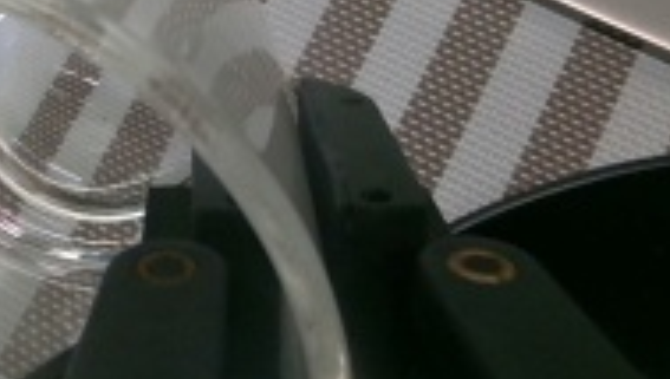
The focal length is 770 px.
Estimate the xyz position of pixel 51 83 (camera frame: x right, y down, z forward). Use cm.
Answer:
(-5.2, -1.9, 13.5)

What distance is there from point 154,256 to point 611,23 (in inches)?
4.43

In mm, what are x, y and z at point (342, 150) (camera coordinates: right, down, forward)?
(1, -5, 91)

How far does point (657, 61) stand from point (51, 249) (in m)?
0.118

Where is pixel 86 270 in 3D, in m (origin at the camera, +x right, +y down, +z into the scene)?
(-0.042, 0.014, 0.129)

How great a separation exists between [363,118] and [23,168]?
68mm

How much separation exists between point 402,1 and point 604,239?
6.0 cm

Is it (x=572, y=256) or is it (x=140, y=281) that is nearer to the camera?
(x=140, y=281)

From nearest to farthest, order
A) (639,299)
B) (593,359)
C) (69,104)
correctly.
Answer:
(593,359) < (639,299) < (69,104)

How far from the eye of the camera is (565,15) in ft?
0.512

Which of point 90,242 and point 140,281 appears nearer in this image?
point 140,281

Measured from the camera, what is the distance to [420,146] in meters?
0.152

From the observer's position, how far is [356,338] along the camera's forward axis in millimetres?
81

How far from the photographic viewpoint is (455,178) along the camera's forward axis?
15.2 centimetres

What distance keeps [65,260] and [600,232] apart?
86 mm

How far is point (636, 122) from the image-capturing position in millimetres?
155

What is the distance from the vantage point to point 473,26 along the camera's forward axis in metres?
0.155

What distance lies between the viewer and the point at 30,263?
131mm

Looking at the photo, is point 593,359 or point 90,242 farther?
point 90,242

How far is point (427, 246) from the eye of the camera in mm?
80

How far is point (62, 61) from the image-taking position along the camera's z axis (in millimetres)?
136

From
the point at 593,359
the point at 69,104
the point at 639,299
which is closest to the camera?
the point at 593,359
